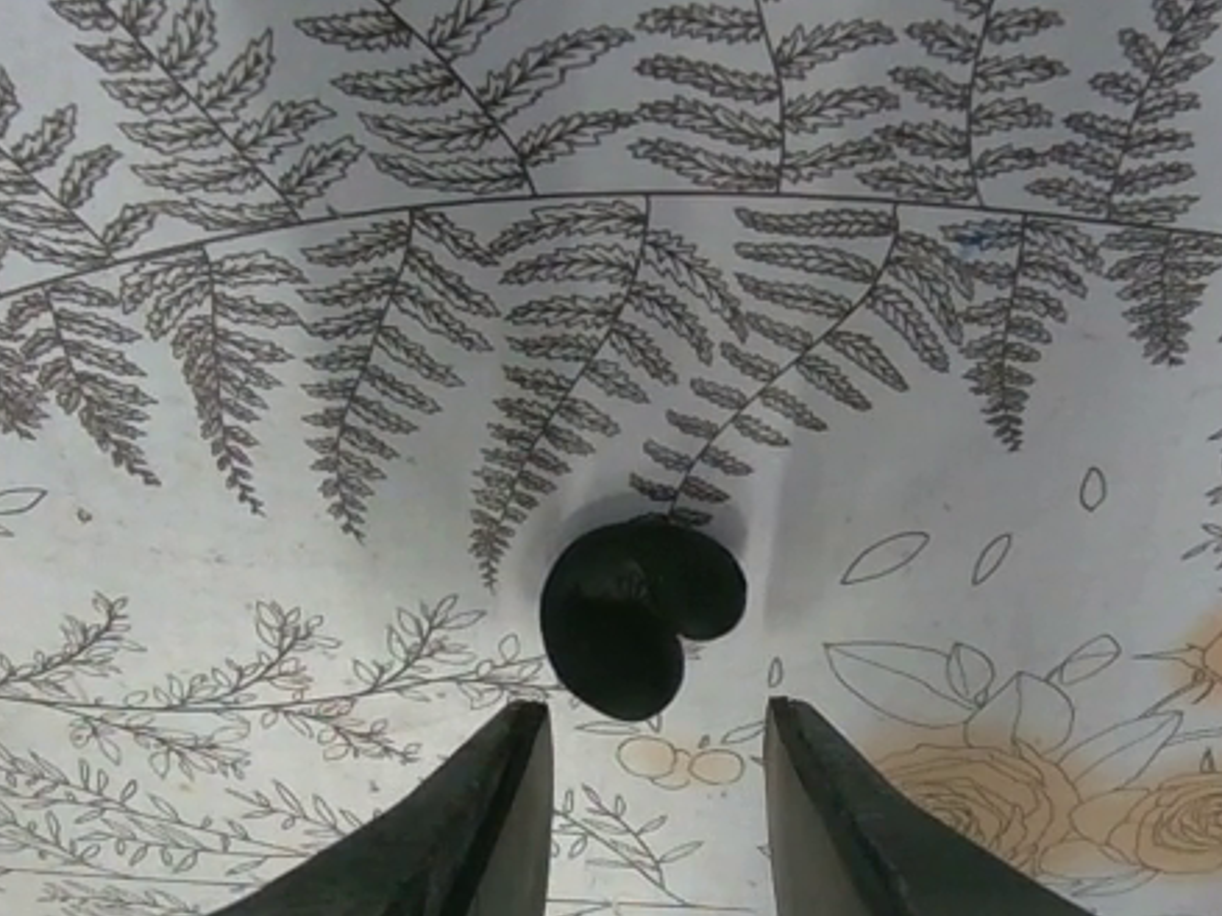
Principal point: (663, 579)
### What would the coordinates of the black earbud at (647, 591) be in the camera's reference frame (x right, y down, z forward), in centimetres?
(-0.2, 0.2, 15.0)

